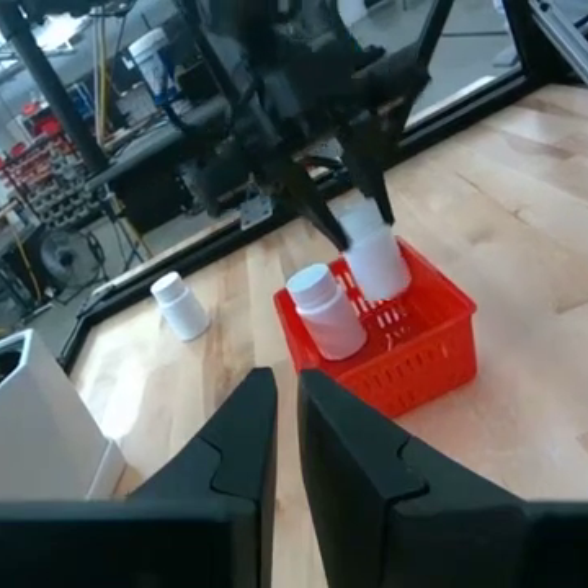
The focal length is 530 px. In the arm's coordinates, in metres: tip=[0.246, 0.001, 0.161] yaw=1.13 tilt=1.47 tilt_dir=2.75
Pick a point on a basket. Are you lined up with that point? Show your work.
Basket: at (417, 369)
Going straight down, the gripper lands: below the picture
Offset right in the picture ≈ 0.031 m
Offset up in the picture ≈ 0.193 m
Picture right, in the arm's axes = (cos(yaw), sin(yaw)) = (cos(1.13), sin(1.13)) = (0.427, 0.904)
Picture up, in the arm's axes = (-sin(yaw), cos(yaw)) = (-0.904, 0.427)
Move = offset right × picture right + offset up × picture up = 0.031 × (0.427, 0.904) + 0.193 × (-0.904, 0.427) = (-0.161, 0.110) m
Target = tip + move = (0.246, 0.001) + (-0.161, 0.110) = (0.085, 0.111) m
Distance to move = √((-0.161)² + 0.110²) = 0.195 m
Lined up (within 0.02 m)? 0.195 ≥ 0.02, so no
